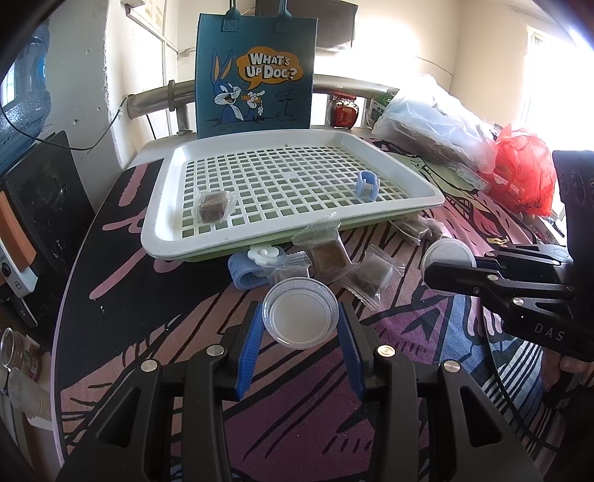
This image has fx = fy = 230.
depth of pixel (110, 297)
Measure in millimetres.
139 mm
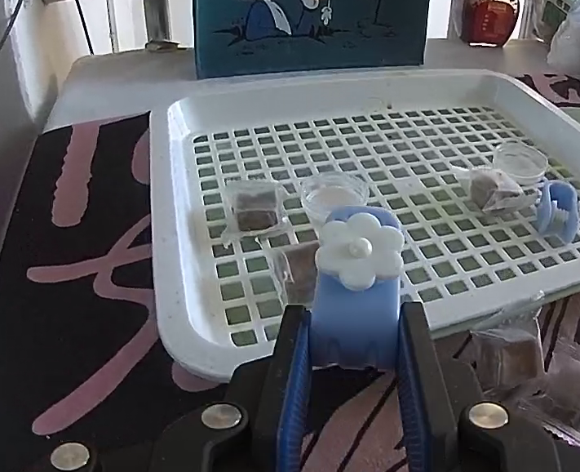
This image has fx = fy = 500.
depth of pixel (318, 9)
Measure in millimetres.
483 mm
